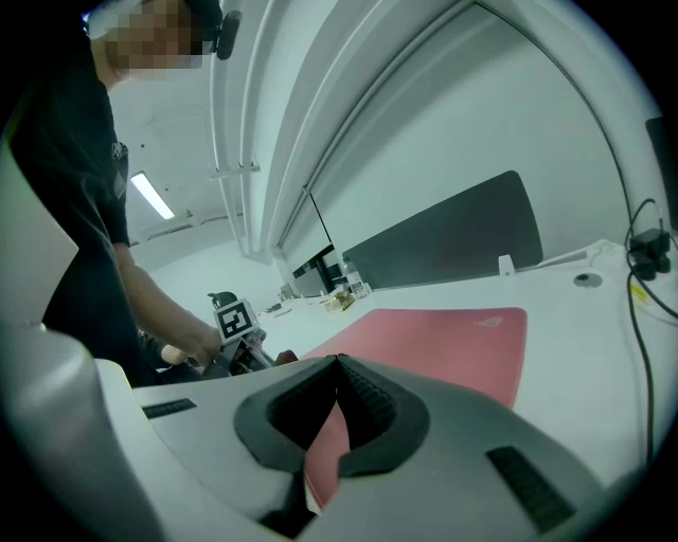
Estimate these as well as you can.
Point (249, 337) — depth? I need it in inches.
9.7 in
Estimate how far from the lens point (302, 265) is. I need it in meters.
2.326 m
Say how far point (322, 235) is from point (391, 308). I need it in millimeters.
1195 mm
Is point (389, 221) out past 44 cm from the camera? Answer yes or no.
Yes
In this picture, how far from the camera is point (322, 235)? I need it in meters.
1.542 m
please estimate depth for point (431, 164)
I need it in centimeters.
56.1 cm
